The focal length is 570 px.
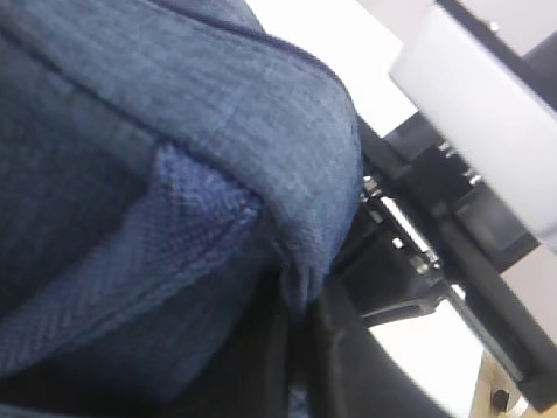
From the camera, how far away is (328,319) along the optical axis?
97mm

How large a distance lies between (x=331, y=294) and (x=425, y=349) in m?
0.33

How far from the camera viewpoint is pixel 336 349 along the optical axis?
88 mm

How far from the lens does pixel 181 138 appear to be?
0.285ft

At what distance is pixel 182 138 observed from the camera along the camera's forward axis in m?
0.09

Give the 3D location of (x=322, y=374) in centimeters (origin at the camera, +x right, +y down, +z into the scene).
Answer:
(0.6, 2.4, 8.5)

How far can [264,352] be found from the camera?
88 mm

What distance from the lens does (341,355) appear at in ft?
0.29

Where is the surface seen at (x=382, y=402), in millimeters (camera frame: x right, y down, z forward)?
(13, 24, 75)

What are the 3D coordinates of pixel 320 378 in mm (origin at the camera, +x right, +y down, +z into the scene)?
(6, 25, 86)

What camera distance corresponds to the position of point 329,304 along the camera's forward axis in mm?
103

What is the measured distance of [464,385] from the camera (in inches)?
16.29

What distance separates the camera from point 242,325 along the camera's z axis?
0.10 metres
